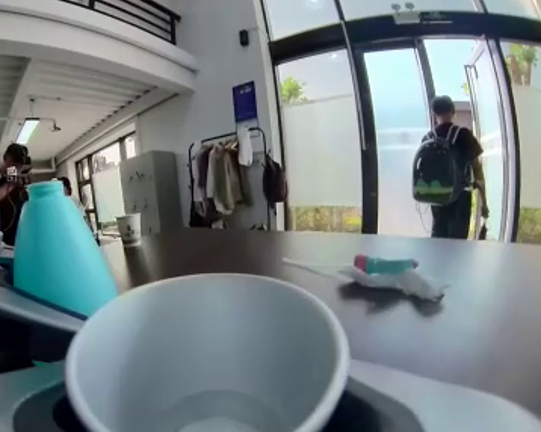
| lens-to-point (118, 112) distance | 3.29m. |
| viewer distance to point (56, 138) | 3.52m. |
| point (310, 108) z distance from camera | 2.57m. |
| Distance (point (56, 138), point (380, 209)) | 6.08m. |
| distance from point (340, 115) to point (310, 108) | 0.35m. |
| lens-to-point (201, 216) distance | 2.66m. |
